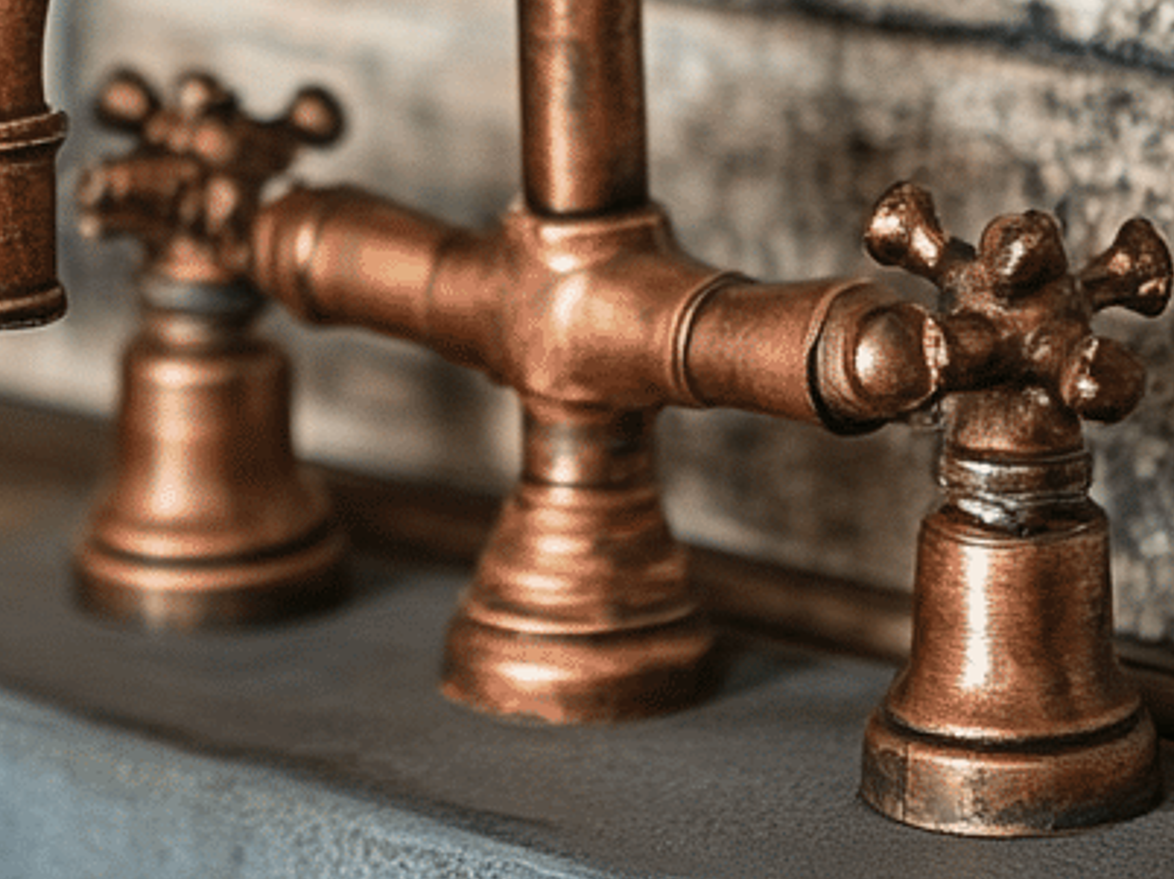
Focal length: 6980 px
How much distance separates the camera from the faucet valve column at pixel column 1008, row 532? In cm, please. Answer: 131.7
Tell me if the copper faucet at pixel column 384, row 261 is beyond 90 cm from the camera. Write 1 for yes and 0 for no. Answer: 1
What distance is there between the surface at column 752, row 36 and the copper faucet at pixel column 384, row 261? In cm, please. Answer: 11.1
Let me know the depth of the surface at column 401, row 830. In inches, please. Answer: 53.1
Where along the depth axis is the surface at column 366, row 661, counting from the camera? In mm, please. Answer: 1437
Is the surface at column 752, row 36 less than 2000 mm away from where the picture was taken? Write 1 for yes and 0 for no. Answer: 1
